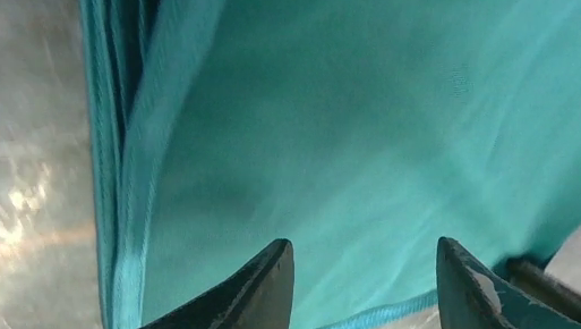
Relative to the camera, is pixel <412, 208> farther off than pixel <279, 263>? (Y/N)
Y.
At what distance from the camera does pixel <449, 43> appear, in centimeters? Tell me briefly.
13.7 centimeters.
Is pixel <239, 288> set back farther from the camera than pixel <103, 268>? (Y/N)
N.
Camera distance of pixel <84, 182>, in centimeters? Tell me briefly.
Depth: 12.4 centimeters.
Taking depth into account, what's the distance between pixel <239, 288> and pixel <103, 268>, in centimeters? Tell me briefly.
The distance is about 6.0 centimeters.
what is distance of pixel <33, 73> to the camera
Measure in centimeters. Tell me briefly.
10.2 centimeters or so.
